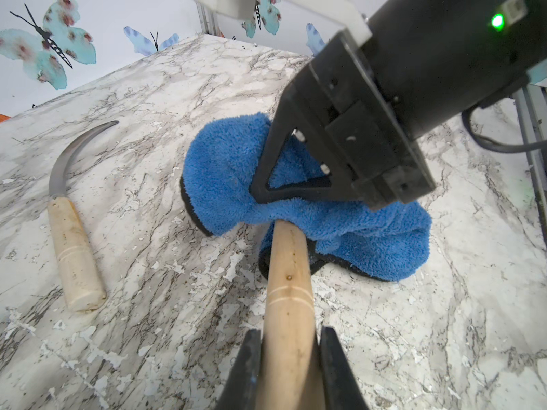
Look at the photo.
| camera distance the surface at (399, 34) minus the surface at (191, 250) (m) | -0.138 |
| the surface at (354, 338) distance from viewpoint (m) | 0.172 |
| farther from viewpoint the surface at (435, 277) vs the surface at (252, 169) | surface at (435, 277) |
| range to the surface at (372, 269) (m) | 0.182 |
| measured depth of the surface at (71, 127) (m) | 0.358 |
